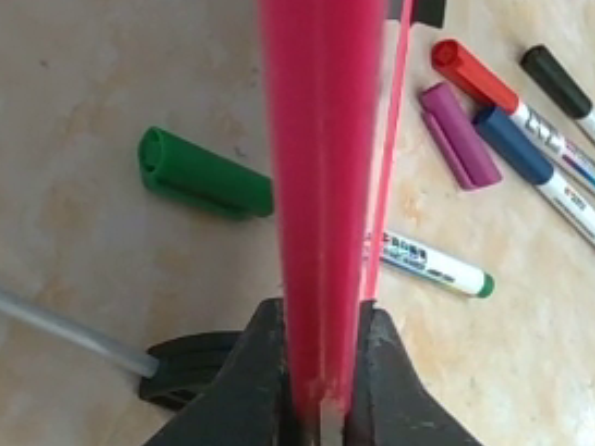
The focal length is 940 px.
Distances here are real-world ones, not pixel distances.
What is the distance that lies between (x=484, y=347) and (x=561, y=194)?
3.28 inches

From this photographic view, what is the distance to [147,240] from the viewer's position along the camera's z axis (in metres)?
0.234

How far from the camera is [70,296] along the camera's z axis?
0.706ft

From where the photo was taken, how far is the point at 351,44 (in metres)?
0.056

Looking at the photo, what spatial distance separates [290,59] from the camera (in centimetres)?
5.7

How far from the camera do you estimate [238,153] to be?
0.263 meters

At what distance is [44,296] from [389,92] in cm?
15.2

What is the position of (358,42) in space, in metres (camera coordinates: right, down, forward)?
(0.004, -0.011, 0.056)

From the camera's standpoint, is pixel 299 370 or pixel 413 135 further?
pixel 413 135

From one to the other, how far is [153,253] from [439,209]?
12.4 centimetres

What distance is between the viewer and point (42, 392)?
0.204 m

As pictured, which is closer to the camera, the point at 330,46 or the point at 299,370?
the point at 330,46

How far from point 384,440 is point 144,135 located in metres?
0.155

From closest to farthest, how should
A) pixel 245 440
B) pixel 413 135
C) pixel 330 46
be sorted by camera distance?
pixel 330 46 < pixel 245 440 < pixel 413 135

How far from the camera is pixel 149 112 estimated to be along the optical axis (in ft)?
0.803

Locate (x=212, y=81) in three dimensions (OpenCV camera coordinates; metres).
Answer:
(-0.024, -0.040, 0.264)

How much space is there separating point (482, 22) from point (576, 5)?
0.309 feet

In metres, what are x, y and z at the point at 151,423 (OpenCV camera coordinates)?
(-0.034, 0.047, 0.222)

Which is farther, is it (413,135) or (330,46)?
(413,135)

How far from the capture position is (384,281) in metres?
0.294

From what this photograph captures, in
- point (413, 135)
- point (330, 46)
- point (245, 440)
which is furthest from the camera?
point (413, 135)

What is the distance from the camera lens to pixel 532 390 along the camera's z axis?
0.338 metres

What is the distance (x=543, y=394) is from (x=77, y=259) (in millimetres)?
194
